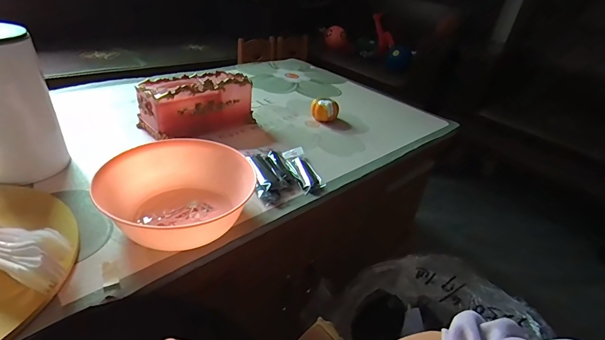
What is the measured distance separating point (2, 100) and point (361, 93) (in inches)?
41.83

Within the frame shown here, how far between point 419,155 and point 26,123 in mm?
1162

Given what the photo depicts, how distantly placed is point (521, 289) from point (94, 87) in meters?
1.81

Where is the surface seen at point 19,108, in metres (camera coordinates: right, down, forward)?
(-0.491, -0.107, 0.595)

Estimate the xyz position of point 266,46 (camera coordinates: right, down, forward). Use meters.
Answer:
(-0.201, -0.689, 1.911)

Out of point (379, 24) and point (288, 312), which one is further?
point (379, 24)

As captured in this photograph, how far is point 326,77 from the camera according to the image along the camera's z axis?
1.32 meters

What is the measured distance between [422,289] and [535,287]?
100.8 centimetres

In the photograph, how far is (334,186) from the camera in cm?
72.4

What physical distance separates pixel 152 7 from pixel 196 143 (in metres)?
1.61

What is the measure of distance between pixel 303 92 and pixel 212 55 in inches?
42.67

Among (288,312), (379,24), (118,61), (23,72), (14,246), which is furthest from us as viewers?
(379,24)

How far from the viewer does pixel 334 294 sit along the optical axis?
2.823 ft

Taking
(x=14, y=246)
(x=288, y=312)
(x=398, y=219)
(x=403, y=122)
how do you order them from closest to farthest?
(x=14, y=246) → (x=288, y=312) → (x=403, y=122) → (x=398, y=219)

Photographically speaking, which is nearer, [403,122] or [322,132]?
[322,132]

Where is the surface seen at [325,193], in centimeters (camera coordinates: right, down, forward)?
(4.7, 4.8, 70.3)

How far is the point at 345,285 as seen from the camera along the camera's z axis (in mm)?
863

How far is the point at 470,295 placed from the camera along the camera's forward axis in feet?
2.61

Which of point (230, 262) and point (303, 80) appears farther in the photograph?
point (303, 80)

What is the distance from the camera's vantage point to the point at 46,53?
1678 mm

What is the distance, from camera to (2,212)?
0.55m

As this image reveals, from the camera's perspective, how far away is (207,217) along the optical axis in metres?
0.60

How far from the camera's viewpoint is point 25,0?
65.91 inches
